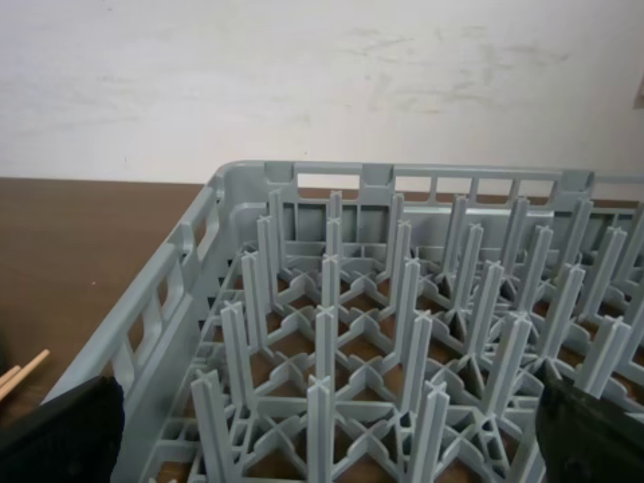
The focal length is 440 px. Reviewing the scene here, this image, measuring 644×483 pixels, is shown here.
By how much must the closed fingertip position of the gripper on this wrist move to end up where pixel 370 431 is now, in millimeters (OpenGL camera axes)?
(29, -80, -166)

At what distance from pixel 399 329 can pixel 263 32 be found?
415mm

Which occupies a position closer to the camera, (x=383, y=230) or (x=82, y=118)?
(x=383, y=230)

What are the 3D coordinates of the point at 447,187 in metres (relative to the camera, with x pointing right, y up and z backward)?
(0.174, 0.075, -0.600)

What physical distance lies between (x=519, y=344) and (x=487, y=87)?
40.7 centimetres

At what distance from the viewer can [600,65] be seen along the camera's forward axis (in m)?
0.521

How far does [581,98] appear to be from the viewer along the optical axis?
54.2cm

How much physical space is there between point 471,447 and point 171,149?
1.780 ft

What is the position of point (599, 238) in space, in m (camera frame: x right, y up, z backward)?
(0.281, 0.003, -0.434)

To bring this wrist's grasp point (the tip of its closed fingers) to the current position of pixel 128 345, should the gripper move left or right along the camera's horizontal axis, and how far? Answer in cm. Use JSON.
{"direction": "left", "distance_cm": 10.3}

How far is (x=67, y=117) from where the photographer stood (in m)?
0.613

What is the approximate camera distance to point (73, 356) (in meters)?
0.341

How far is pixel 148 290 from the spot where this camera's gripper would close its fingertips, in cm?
18.7

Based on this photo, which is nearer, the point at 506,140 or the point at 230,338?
the point at 230,338

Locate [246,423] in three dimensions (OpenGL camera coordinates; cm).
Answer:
(-4.6, -11.1, -26.6)

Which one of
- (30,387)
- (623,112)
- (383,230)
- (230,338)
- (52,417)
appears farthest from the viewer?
(623,112)

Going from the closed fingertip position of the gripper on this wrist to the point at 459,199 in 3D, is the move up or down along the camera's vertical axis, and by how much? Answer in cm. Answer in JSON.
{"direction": "up", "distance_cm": 7.4}

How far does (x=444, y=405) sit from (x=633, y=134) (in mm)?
546

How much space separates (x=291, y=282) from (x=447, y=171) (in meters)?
0.181

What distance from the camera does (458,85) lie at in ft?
1.798

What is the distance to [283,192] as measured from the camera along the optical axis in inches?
17.13

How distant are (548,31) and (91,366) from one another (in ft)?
1.884

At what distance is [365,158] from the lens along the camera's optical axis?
607 mm

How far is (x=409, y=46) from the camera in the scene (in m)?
0.532

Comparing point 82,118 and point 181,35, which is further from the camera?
point 82,118

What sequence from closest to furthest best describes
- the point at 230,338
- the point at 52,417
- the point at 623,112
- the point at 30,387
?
the point at 52,417
the point at 230,338
the point at 30,387
the point at 623,112

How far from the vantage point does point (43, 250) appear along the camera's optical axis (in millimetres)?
482
